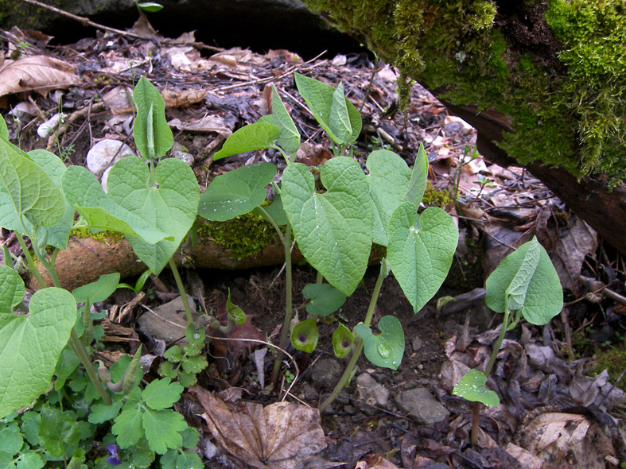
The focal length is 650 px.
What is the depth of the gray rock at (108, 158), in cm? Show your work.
Opposite edges: (88, 168), (126, 143)
True size ≈ 4.5 cm
Size in the image = √((126 − 88)² + (168 − 143)²) = 45 px
Distance = focal length × true size ÷ size in the image = 650 × 4.5 ÷ 45 = 65.0 cm
